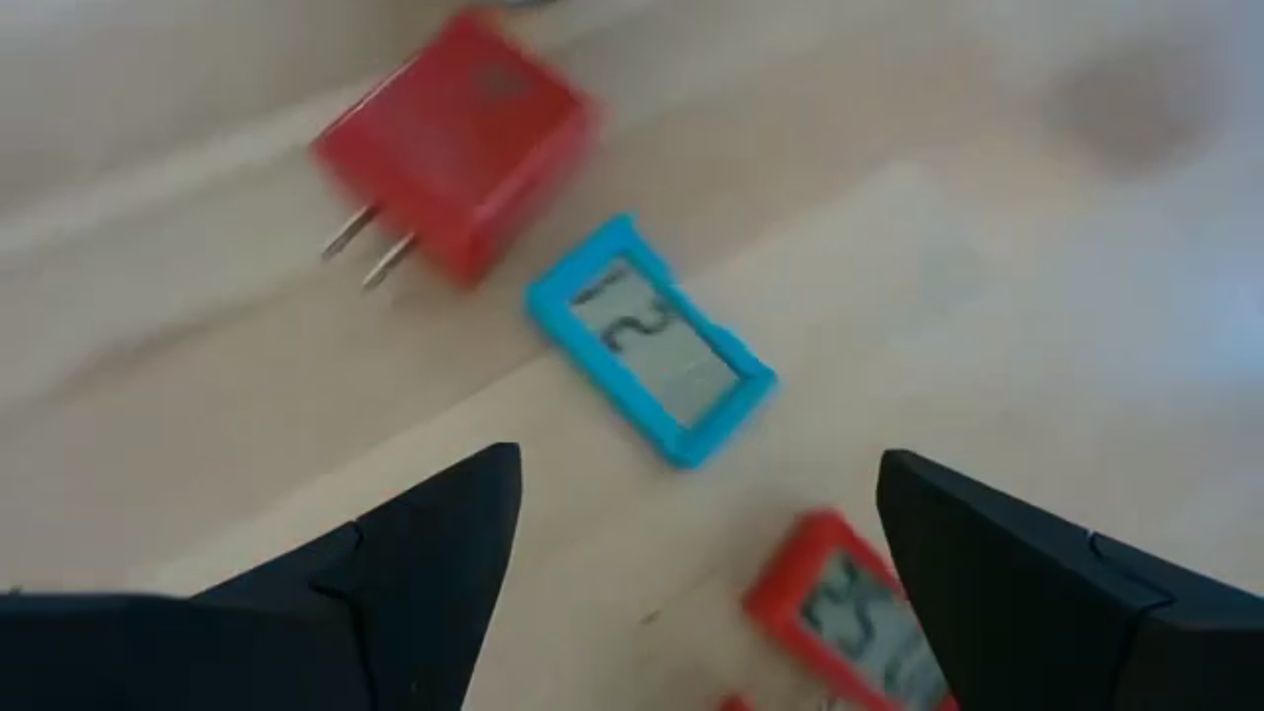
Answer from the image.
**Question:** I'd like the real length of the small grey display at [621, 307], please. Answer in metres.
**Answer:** 0.045 metres

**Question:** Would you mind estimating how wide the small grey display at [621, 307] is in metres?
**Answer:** 0.019 metres

